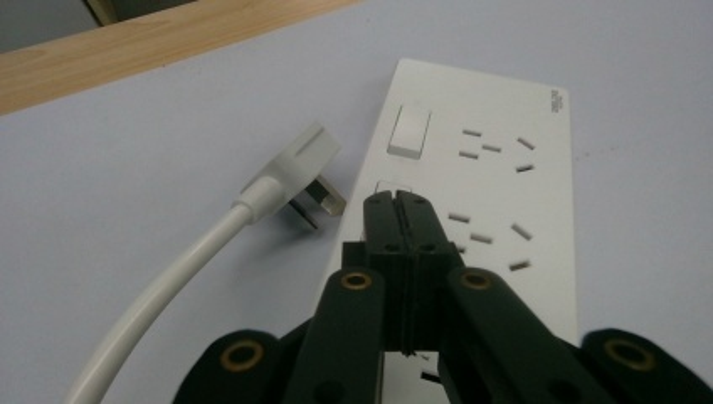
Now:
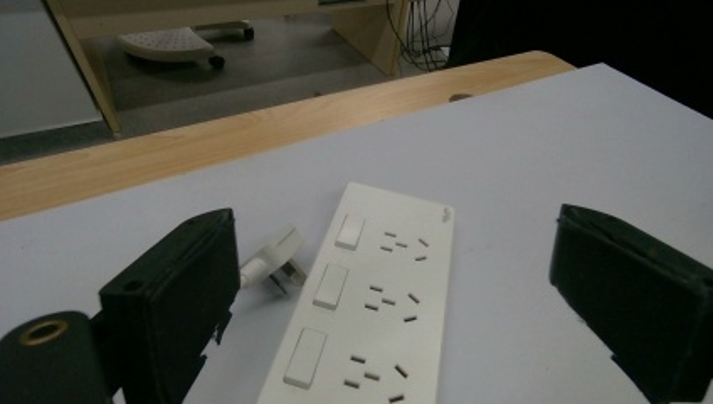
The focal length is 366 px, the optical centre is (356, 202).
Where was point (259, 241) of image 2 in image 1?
[270, 152]
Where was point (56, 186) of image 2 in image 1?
[3, 93]
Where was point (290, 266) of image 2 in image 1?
[319, 187]
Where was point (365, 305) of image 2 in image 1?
hidden
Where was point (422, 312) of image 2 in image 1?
[538, 253]
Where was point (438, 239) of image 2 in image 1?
[548, 138]
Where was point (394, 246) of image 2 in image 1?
[480, 151]
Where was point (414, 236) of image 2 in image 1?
[510, 134]
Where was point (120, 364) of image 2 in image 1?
on the gripper
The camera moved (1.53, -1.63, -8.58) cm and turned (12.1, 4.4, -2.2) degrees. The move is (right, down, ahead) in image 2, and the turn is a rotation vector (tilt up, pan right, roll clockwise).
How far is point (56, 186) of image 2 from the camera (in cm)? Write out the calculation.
Same point in image 1: (3, 93)
Lens distortion: small
Without the rotation = (3, 93) rotated by (-12.1, -4.4, 2.2) degrees = (-34, 154)
Parallax in x = -34 - 56 = -90 px
Pixels from centre = -34 - 356 = -390 px
Depth = (focal length * move right - pixels from centre * move ahead) / parallax = (366 * 1.53 - (-390) * (-8.58)) / (-90) = (559.98 - 3346.2) / (-90) = -2786.22 / (-90) = 31.0 cm
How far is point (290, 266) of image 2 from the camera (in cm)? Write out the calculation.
Same point in image 1: (319, 187)
Lens distortion: small
Without the rotation = (319, 187) rotated by (-12.1, -4.4, 2.2) degrees = (289, 263)
Parallax in y = 263 - 266 = -3 px, too small to triangulate
Depth ~ 22.9 cm
